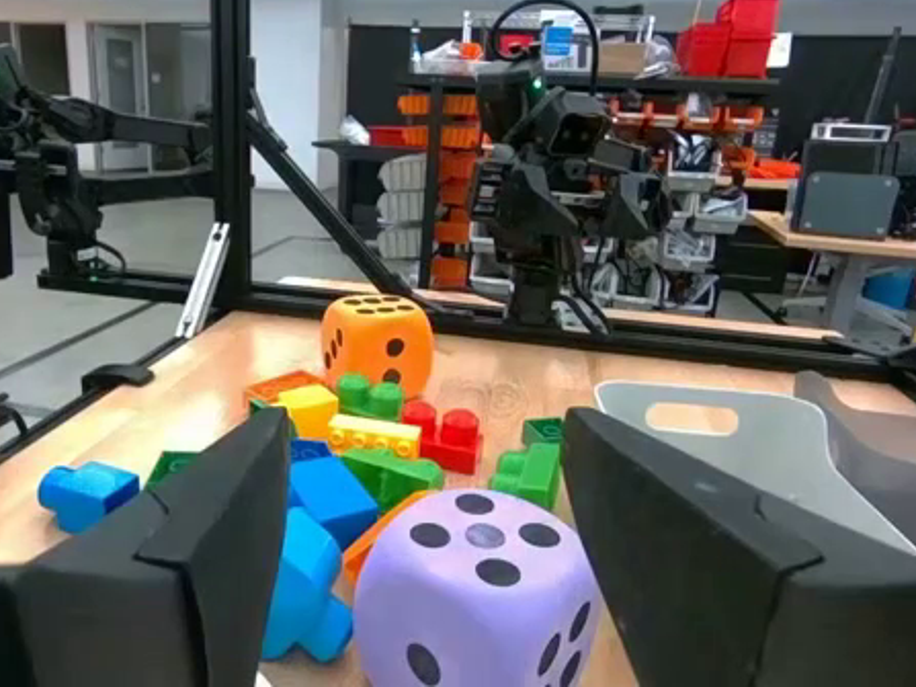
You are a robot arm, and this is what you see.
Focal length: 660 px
Coming at the blue brick seen at x=80, y=493 from the side nearest the gripper: is that from the left or right in the image?
=> Right.
If a ripple spread out evenly in all directions from the camera, which object would it pass first, the orange dotted die seen at x=376, y=331 or the blue brick seen at x=80, y=493?
=> The blue brick.
Sweeping the blue brick seen at x=80, y=493 closer to the orange dotted die seen at x=376, y=331: fingers go on which side of the blue brick seen at x=80, y=493, right or left, in the camera view?
=> Left.
Which fits the blank to make this false, closer to or farther from: 'the orange dotted die seen at x=376, y=331 is ___ the camera than the blue brick seen at x=80, y=493'?
=> Closer to.
